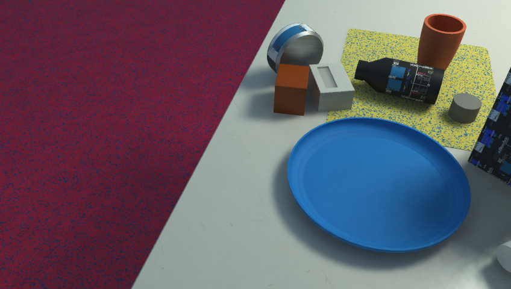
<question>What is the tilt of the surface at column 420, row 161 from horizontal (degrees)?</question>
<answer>0°</answer>
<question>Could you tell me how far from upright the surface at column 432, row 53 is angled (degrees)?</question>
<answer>6°</answer>
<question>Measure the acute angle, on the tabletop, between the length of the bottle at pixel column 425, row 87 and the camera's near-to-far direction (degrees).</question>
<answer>70°</answer>
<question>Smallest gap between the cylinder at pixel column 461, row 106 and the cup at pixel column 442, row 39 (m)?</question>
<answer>0.06 m</answer>
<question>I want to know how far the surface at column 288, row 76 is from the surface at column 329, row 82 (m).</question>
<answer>0.06 m</answer>
